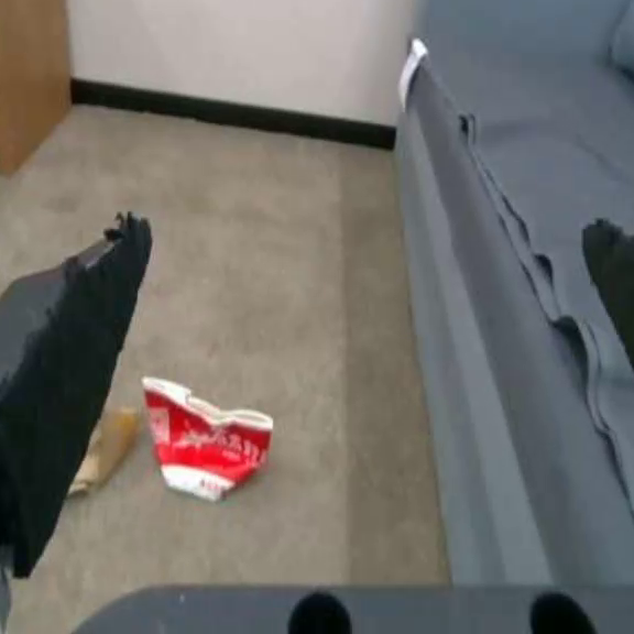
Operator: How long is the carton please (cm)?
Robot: About 14.6 cm
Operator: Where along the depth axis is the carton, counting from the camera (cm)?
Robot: About 66.8 cm
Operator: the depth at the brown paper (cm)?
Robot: About 65.7 cm
